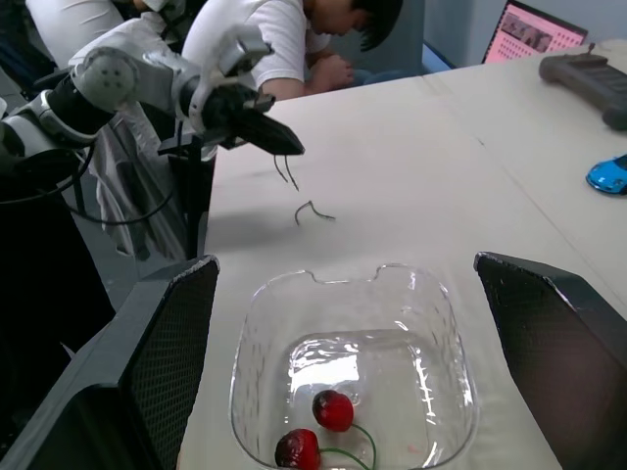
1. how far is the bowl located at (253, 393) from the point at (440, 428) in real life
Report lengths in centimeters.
14.1
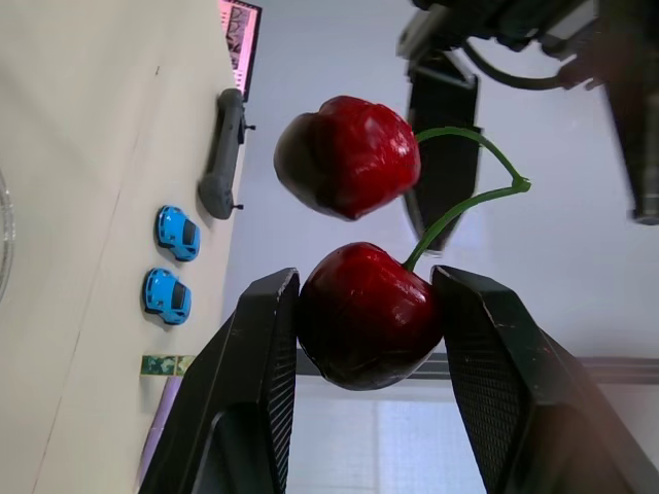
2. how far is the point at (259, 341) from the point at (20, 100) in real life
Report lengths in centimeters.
25.3
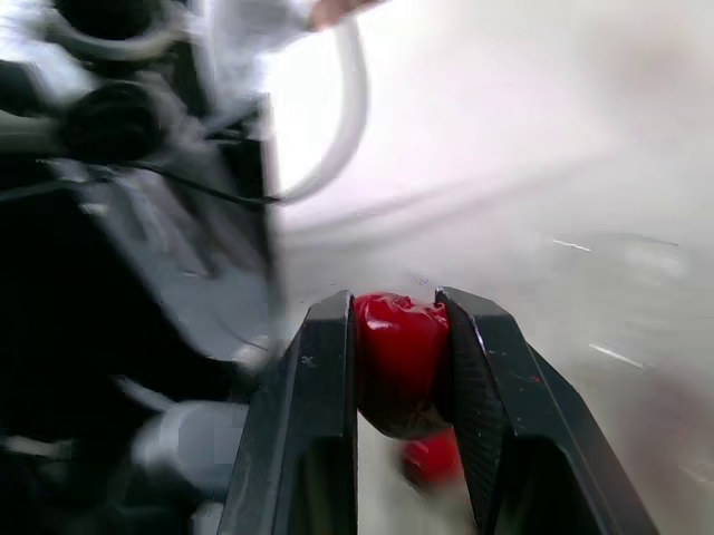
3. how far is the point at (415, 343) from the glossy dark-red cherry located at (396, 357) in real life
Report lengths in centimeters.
0.4
